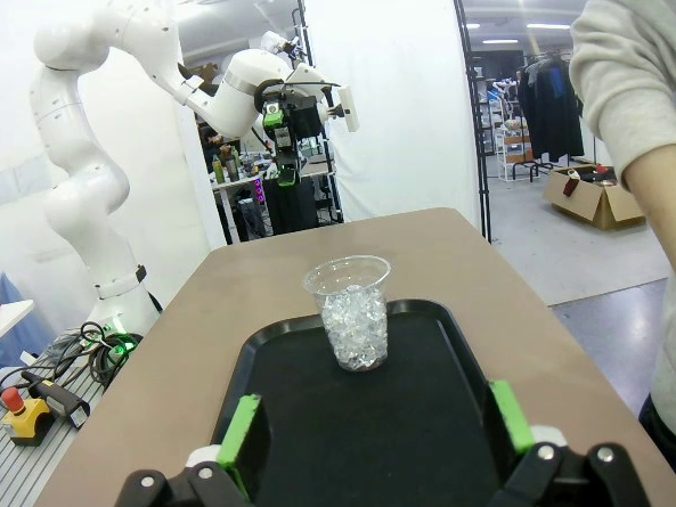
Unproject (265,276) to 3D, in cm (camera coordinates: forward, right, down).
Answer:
(74.8, -13.3, 4.1)

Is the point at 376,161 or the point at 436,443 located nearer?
the point at 436,443

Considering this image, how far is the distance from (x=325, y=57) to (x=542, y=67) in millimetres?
2685

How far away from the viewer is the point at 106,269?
2.576 feet

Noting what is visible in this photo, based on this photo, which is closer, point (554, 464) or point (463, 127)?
point (554, 464)

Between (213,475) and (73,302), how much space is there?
2531mm

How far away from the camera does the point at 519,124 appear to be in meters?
4.65

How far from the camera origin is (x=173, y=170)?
6.131 feet

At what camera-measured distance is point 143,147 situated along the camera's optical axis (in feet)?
5.92

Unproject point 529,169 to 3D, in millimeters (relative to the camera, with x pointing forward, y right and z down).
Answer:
(4737, 2379, -1063)

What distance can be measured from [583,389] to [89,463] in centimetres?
49.4

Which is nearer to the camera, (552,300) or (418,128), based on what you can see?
(552,300)

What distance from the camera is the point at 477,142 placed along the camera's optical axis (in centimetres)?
234.3

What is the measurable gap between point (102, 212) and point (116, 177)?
3.90 inches

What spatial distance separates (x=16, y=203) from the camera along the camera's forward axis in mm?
1861

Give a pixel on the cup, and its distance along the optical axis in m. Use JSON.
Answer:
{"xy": [353, 312], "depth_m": 0.393}

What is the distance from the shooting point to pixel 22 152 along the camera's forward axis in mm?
1772

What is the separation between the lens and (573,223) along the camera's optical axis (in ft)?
10.14
